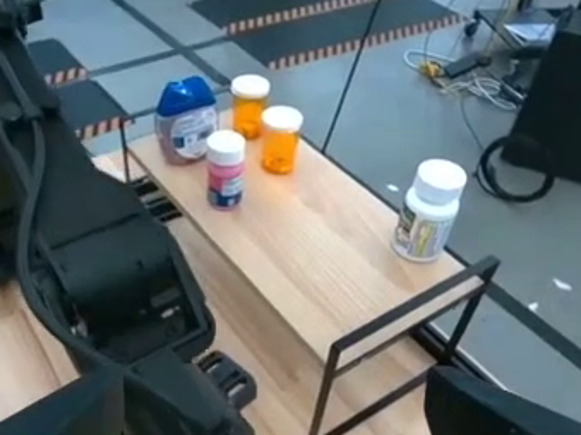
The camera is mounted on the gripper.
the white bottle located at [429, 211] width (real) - 49mm.
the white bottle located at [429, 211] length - 100mm.
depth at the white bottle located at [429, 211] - 520mm.
